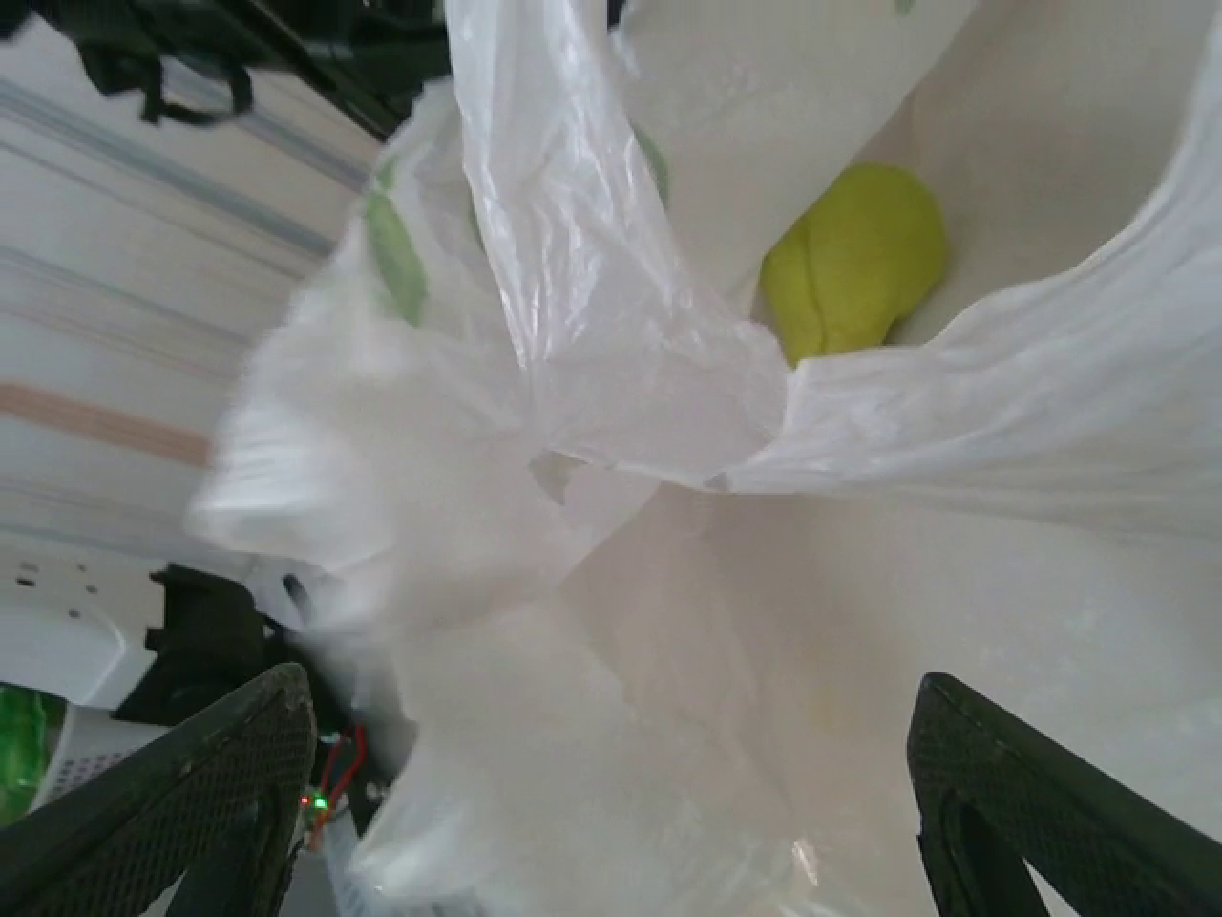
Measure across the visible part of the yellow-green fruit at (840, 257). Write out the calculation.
Actual span ≈ 5.2 cm
Edges: (802, 219), (900, 317)
Span in the image = sqrt((900 - 802)^2 + (317 - 219)^2) = 139 px
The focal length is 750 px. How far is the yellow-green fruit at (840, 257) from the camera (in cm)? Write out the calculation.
Distance = focal length * actual span / span in the image = 750 * 5.2 / 139 = 28.1 cm
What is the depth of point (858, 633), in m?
0.265
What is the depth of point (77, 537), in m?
0.703
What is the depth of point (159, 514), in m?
0.728
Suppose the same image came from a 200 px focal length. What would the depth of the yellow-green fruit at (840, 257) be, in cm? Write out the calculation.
Distance = focal length * actual span / span in the image = 200 * 5.2 / 139 = 7.5 cm
